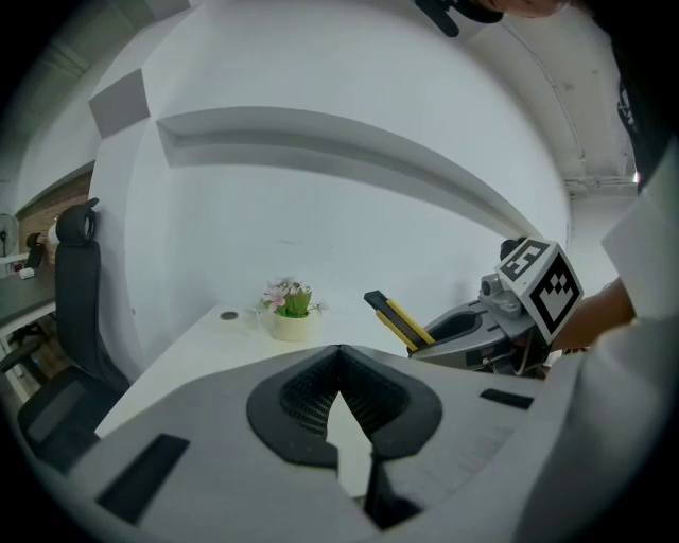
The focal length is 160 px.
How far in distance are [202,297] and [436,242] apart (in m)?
1.093

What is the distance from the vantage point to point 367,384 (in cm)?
7.2

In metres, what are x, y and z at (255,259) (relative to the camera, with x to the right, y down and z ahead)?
(-0.316, -0.038, 0.572)

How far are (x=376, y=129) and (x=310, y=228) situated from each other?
1.353 feet

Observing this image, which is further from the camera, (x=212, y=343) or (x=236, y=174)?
(x=236, y=174)

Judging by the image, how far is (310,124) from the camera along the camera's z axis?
1.384 ft

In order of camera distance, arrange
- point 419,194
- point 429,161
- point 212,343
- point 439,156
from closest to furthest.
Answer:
point 212,343 < point 439,156 < point 429,161 < point 419,194

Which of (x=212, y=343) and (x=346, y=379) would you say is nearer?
(x=346, y=379)

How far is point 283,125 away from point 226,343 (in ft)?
2.365

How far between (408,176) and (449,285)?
60.1 cm

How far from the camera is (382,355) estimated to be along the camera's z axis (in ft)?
0.291

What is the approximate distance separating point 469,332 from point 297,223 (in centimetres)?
57.7

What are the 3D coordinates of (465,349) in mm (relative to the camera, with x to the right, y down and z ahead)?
(120, 76, 117)

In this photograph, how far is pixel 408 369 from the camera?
6.6cm

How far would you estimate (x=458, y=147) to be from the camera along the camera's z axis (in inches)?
18.21

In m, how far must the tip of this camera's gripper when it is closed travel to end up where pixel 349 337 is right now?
0.437

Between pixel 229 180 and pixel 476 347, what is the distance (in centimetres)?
76.9

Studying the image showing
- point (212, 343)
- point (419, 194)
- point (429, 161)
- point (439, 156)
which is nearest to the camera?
point (212, 343)

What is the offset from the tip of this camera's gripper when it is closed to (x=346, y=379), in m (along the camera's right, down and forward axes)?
(-0.002, 0.018, -0.018)

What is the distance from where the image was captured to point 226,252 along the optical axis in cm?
54.4

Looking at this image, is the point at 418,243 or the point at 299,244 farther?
the point at 418,243

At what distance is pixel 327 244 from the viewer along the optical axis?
24.03 inches

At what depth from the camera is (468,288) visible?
810mm

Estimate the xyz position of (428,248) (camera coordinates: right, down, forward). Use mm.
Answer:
(428, -97, 697)

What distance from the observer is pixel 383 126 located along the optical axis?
1.311ft

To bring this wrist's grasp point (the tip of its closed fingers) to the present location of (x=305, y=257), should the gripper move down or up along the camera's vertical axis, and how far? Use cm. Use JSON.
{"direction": "up", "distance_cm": 9.9}

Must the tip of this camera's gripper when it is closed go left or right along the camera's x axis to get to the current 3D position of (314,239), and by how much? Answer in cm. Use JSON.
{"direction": "left", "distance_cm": 9.7}
